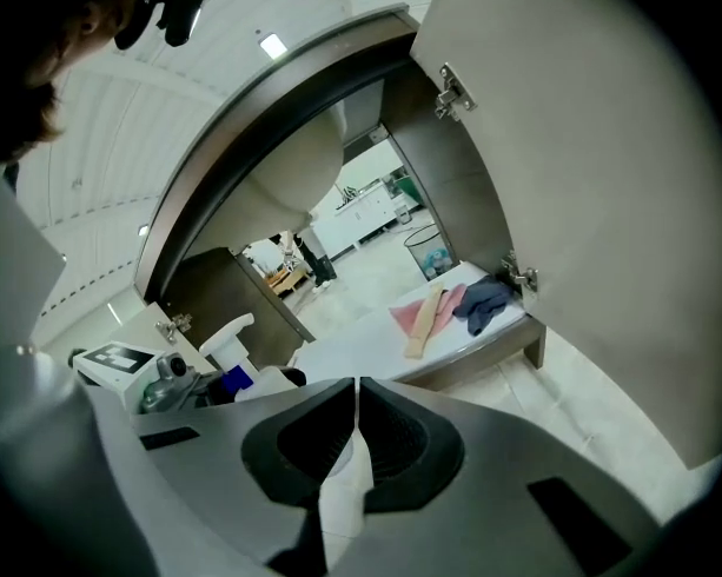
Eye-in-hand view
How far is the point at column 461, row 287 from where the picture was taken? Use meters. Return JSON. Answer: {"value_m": 0.354}
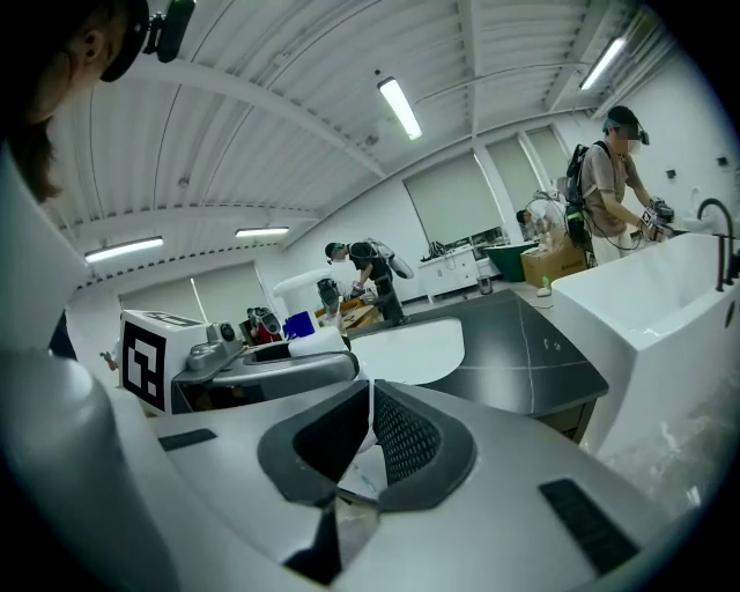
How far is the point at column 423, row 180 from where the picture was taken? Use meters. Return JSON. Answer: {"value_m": 3.164}
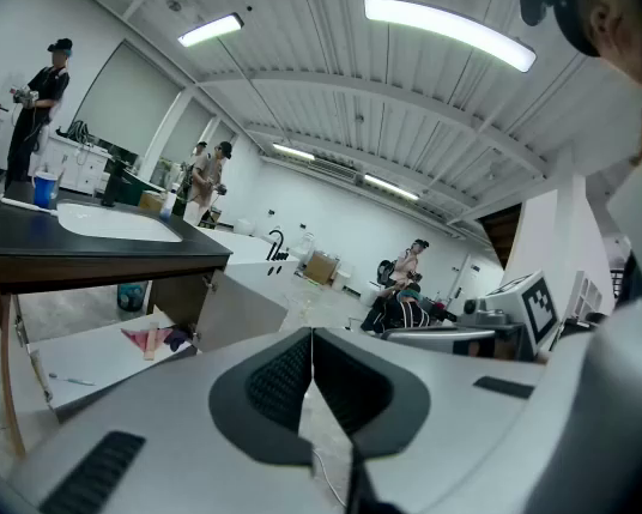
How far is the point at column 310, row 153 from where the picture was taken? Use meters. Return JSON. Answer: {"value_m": 3.701}
